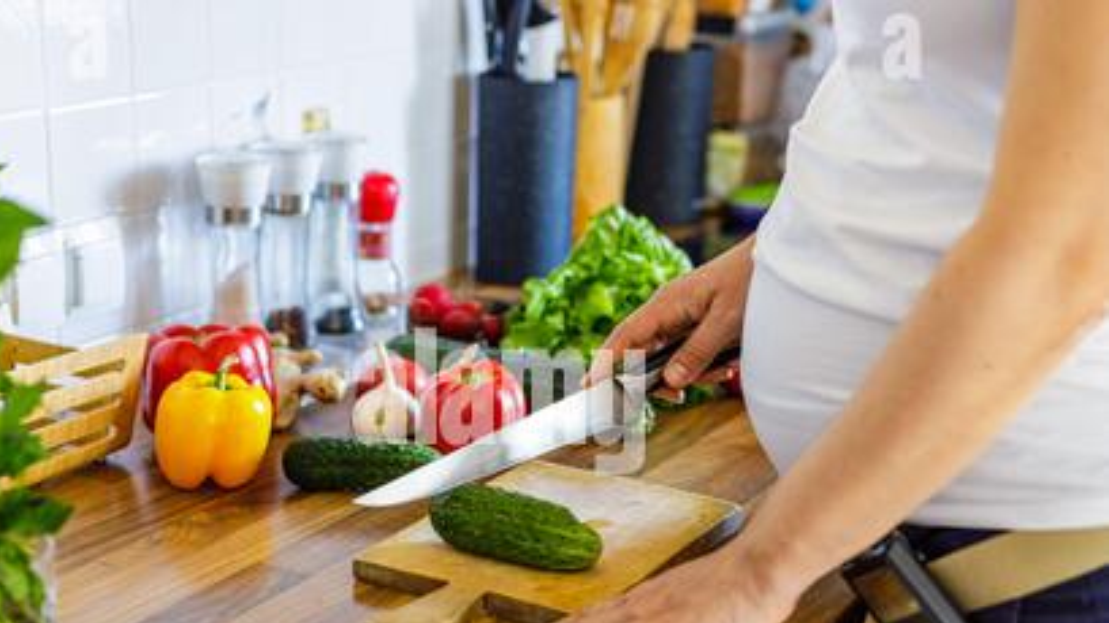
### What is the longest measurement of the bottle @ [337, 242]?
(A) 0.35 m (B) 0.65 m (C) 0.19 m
(C) 0.19 m

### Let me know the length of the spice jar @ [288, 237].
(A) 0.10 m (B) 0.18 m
(B) 0.18 m

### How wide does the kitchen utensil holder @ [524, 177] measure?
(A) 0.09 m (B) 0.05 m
(A) 0.09 m

